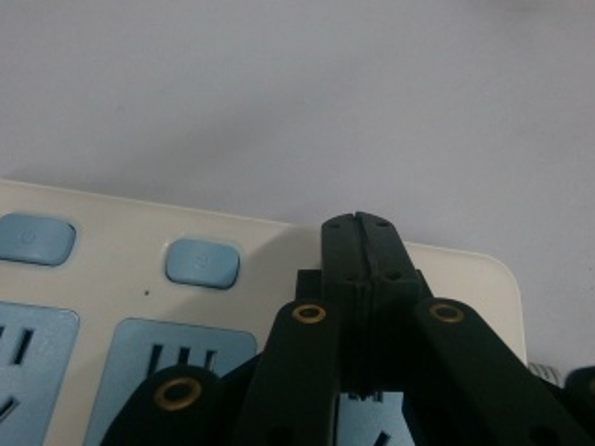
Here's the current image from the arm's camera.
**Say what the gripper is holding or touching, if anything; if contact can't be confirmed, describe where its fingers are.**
Fingers over the power strip; contact unclear

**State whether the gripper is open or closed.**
Closed

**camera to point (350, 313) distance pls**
approximately 0.078 metres

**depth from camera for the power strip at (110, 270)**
approximately 0.105 metres

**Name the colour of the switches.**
The switches are blue.

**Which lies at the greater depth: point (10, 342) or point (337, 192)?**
point (337, 192)

